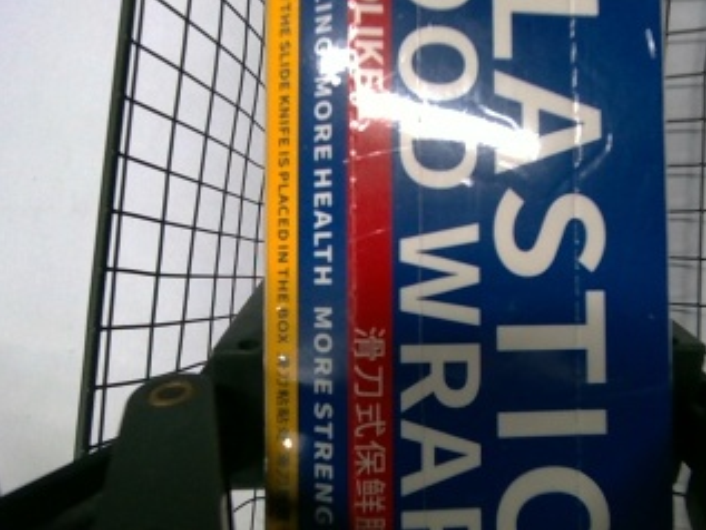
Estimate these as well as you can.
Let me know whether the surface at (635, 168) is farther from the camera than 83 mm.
No.

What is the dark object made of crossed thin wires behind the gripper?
It looks like a wire mesh basket.

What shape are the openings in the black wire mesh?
Roughly square or rectangular

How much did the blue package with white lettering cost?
The photo doesn't show a price, so I can't tell what it cost.

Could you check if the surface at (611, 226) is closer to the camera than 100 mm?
Yes.

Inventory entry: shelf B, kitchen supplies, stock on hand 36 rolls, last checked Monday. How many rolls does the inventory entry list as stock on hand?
36 rolls

